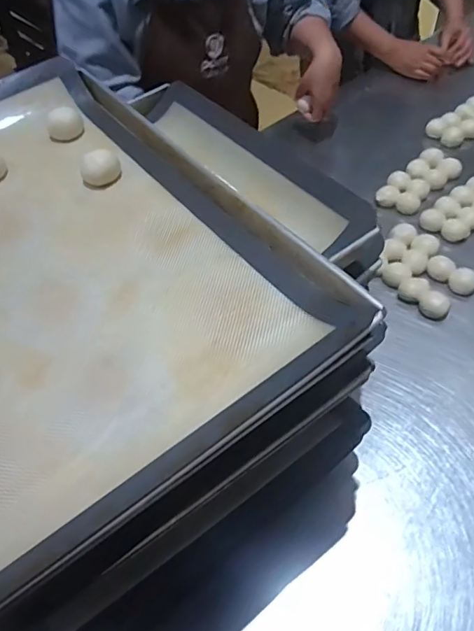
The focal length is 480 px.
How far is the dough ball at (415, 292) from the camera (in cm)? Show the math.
Opposite edges: (397, 289), (430, 289)
True span: about 5.3 cm
Span in the image = 430 - 397 = 33 px
Depth = focal length * true span / span in the image = 480 * 5.3 / 33 = 77.1 cm
